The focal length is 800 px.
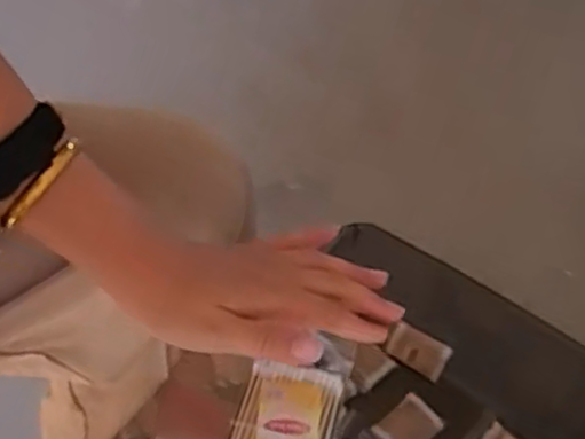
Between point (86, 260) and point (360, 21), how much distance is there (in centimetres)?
140.3

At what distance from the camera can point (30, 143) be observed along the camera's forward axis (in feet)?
1.35

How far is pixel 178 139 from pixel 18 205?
0.17m

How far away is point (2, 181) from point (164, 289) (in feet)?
0.34

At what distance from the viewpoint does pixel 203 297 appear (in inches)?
17.16

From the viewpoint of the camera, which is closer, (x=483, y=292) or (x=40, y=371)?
(x=40, y=371)

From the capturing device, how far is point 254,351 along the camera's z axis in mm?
440

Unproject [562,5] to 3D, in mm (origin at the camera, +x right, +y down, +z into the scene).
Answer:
(573, -455, 1694)

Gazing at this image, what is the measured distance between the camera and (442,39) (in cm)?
177.1

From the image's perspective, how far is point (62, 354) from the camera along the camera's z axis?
597 millimetres

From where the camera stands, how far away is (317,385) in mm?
523

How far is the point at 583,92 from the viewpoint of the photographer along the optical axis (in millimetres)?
1594

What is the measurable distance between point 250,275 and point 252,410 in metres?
0.11

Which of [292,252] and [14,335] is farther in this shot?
[14,335]

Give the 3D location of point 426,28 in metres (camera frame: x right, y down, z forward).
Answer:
(0.305, -0.436, 1.813)

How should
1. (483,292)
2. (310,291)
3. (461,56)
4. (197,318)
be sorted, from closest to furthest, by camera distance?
(197,318) → (310,291) → (483,292) → (461,56)

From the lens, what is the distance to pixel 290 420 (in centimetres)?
51.4

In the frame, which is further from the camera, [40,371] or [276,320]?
[40,371]

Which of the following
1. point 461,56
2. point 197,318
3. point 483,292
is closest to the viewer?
point 197,318

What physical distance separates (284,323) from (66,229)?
5.13 inches

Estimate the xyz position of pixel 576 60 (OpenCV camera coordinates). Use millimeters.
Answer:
(563, -317, 1591)

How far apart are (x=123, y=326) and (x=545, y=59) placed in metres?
1.29

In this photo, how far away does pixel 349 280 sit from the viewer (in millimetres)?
501
